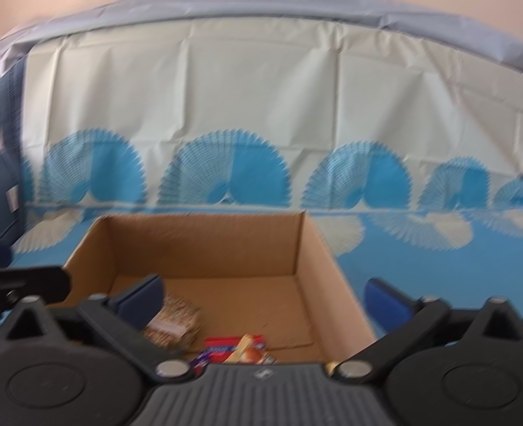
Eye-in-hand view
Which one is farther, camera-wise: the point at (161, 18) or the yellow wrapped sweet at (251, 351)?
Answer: The point at (161, 18) lies farther out.
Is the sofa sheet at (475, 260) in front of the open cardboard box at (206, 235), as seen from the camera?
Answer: No
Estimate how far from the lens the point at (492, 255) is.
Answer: Approximately 20.7 inches.
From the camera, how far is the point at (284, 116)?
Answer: About 24.4 inches.
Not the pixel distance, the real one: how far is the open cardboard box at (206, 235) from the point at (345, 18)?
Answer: 22.8 inches
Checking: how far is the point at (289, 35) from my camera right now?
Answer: The camera is 22.9 inches from the point at (289, 35).
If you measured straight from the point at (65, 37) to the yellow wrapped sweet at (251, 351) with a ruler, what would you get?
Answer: About 28.9 inches apart.
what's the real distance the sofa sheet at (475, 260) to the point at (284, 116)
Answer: The distance is about 19.6 inches.
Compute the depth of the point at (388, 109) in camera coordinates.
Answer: I'd estimate 25.2 inches.
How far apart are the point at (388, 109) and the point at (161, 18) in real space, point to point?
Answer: Roughly 21.4 inches in a straight line.
